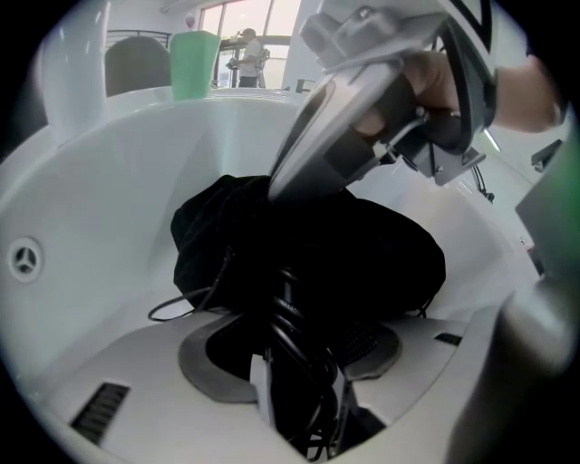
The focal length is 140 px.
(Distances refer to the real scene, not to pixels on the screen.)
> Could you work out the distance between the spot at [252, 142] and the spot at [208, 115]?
They're about 0.076 m apart.
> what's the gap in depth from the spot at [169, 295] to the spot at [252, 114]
The spot at [252, 114] is farther by 0.053 m.
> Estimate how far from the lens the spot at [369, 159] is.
Roughly 0.052 m.
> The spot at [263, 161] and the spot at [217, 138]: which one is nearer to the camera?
Going with the spot at [217, 138].
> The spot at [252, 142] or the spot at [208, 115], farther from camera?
The spot at [252, 142] is the more distant one.
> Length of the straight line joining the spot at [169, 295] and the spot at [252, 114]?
That's roughly 0.263 m.
